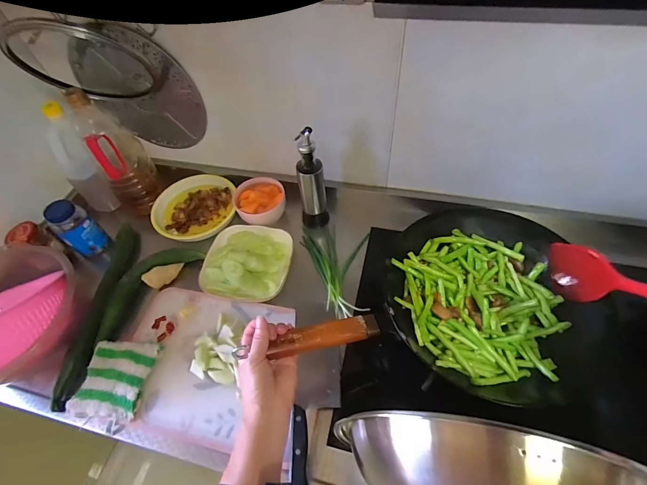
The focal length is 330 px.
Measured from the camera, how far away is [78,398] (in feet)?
1.838

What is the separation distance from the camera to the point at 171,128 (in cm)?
74.9

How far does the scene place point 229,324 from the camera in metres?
0.595

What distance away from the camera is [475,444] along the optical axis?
1.009 feet

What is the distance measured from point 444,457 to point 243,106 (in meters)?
0.664

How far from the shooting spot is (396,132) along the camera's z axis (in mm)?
634

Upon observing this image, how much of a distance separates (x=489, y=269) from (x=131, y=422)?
0.641 metres

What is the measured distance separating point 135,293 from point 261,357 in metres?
0.418

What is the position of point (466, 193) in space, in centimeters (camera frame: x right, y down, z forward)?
(30.9, -10.6, 71.3)

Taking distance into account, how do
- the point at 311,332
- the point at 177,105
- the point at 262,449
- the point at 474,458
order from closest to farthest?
the point at 474,458, the point at 262,449, the point at 311,332, the point at 177,105

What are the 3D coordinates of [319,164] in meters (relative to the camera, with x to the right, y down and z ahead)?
(-0.009, -0.152, 0.643)

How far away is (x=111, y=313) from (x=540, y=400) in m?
0.743

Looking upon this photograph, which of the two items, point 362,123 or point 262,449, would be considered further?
point 362,123

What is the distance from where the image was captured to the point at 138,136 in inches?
30.21

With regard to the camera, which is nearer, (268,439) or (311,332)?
(268,439)

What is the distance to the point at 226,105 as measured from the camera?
0.676 m

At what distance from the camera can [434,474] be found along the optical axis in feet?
1.020

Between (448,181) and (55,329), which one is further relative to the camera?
(448,181)

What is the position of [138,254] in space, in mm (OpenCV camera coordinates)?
(-437, 28, 781)

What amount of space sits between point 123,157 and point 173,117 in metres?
0.137

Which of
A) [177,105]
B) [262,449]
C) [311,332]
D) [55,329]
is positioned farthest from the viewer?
[177,105]

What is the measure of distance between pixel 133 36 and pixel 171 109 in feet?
0.496

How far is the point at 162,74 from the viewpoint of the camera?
2.087 ft
